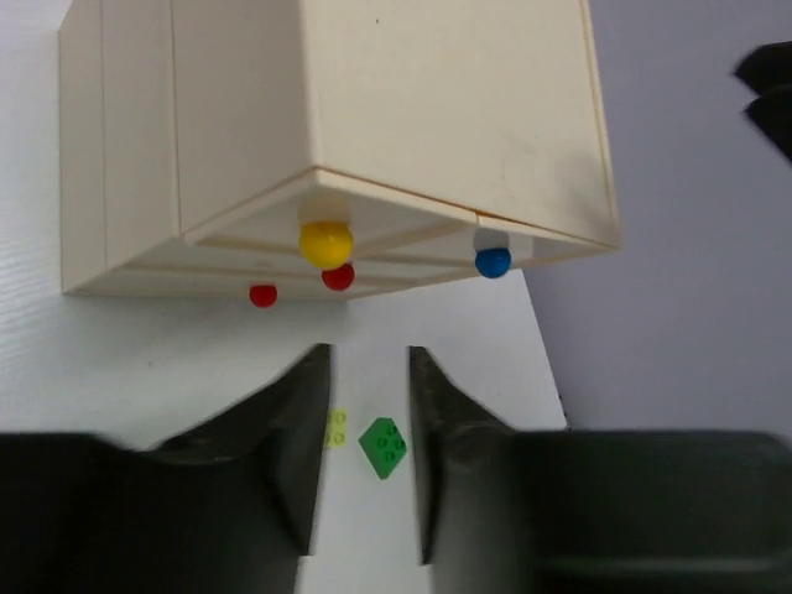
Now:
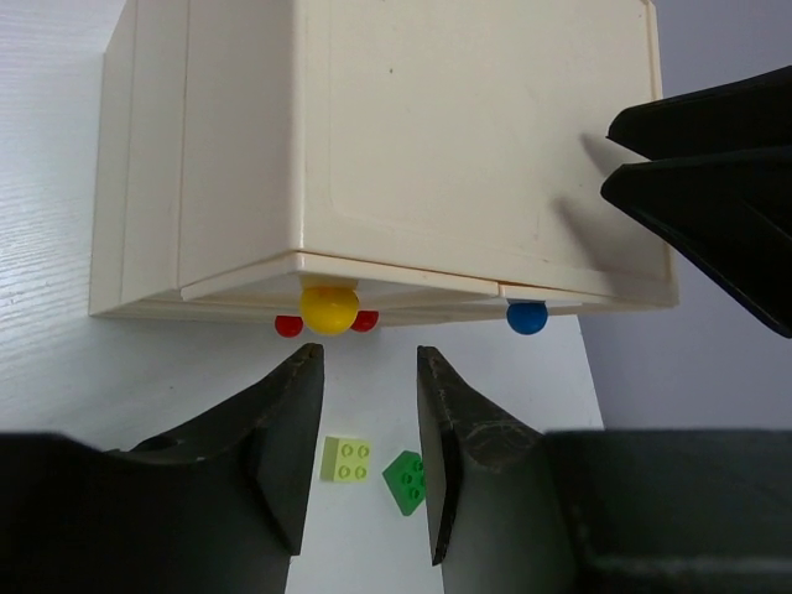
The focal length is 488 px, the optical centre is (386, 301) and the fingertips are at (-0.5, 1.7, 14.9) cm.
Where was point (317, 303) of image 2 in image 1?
[316, 236]
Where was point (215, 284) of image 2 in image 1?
[226, 220]
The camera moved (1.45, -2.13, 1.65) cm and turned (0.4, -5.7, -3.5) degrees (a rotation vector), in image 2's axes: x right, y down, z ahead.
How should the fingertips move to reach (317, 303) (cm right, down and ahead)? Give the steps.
Match in image 1: (316, 236)
Lens distortion: small
Corrected for the turn = (316, 236) rotated by (-0.4, 5.7, 3.5) degrees = (369, 237)
Parallax in y = 237 - 303 = -66 px
Pixels from centre = 237 - 301 = -64 px
Depth = (focal length * move down - pixels from centre * move ahead) / parallax = (488 * (-2.13) - (-64) * 1.65) / (-66) = (-1039.44 - (-105.6)) / (-66) = -933.84 / (-66) = 14.1 cm
Right of the camera = (x - centre x) * depth / focal length = (317 - 386) * 14.1 / 488 = -2.0 cm
Down from the camera = (y - centre y) * depth / focal length = (303 - 301) * 14.1 / 488 = 0.1 cm
From the fingertips = (right, down, depth) - fingertips = (-2.0, 0.1, 14.1) - (-0.5, 1.7, 14.9) = (-1.5, -1.6, -0.8) cm
Would closing now pinch that exact spot? maybe
